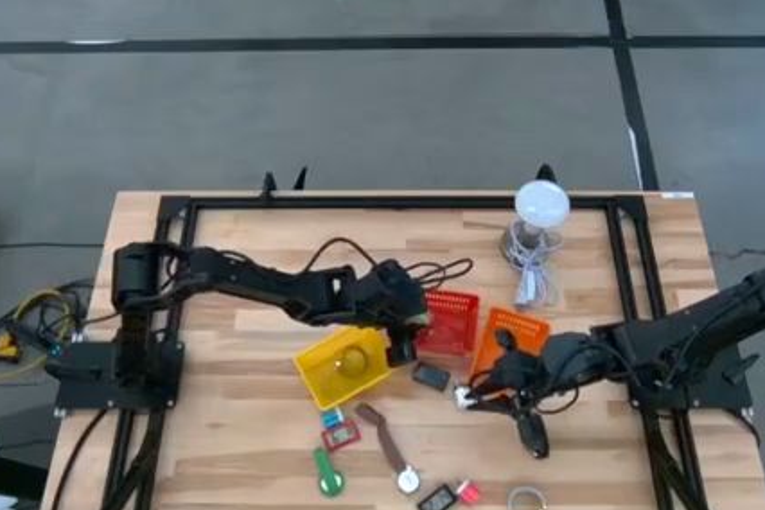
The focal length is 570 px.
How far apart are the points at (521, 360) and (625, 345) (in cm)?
14.2
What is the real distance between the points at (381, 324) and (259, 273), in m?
0.24
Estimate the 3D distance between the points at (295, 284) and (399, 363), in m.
0.23
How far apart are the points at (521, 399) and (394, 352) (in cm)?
22.3
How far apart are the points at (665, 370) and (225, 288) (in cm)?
68.5
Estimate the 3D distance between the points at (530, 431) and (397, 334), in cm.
27.5
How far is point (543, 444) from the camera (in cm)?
80.9
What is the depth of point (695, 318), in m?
0.73
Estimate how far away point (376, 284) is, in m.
0.82
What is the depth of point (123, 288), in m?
0.69
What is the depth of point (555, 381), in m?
0.81
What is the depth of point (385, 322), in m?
0.93
